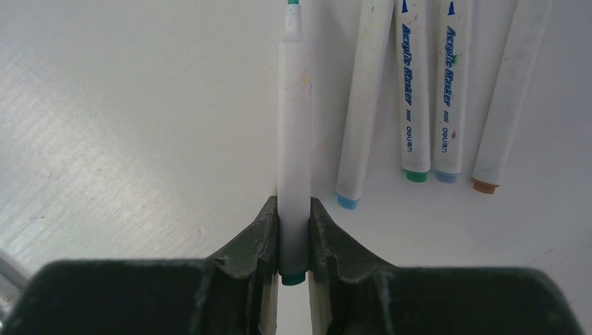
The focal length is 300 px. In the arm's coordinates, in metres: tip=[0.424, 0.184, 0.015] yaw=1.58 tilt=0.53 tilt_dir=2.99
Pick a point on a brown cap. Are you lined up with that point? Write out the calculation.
Brown cap: at (482, 186)
Going straight down, the gripper lands at: (295, 201)
Gap right in the picture ≈ 0.097 m
Gap up in the picture ≈ 0.004 m
Picture right, in the arm's axes = (cos(yaw), sin(yaw)) = (cos(1.58), sin(1.58)) = (-0.009, 1.000)
Picture up, in the arm's axes = (-sin(yaw), cos(yaw)) = (-1.000, -0.009)
Move = gap right × picture right + gap up × picture up = 0.097 × (-0.009, 1.000) + 0.004 × (-1.000, -0.009) = (-0.005, 0.097) m
Goal = tip + move = (0.424, 0.184) + (-0.005, 0.097) = (0.419, 0.281) m
Length of the move = √((-0.005)² + 0.097²) = 0.097 m
Lined up (within 0.02 m)? 0.097 ≥ 0.02, so no
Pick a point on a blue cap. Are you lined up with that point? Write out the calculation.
Blue cap: at (449, 178)
Going straight down, the gripper lands at: (295, 201)
Gap right in the picture ≈ 0.076 m
Gap up in the picture ≈ 0.011 m
Picture right, in the arm's axes = (cos(yaw), sin(yaw)) = (cos(1.58), sin(1.58)) = (-0.009, 1.000)
Picture up, in the arm's axes = (-sin(yaw), cos(yaw)) = (-1.000, -0.009)
Move = gap right × picture right + gap up × picture up = 0.076 × (-0.009, 1.000) + 0.011 × (-1.000, -0.009) = (-0.012, 0.076) m
Goal = tip + move = (0.424, 0.184) + (-0.012, 0.076) = (0.412, 0.260) m
Length of the move = √((-0.012)² + 0.076²) = 0.077 m
Lined up (within 0.02 m)? 0.077 ≥ 0.02, so no
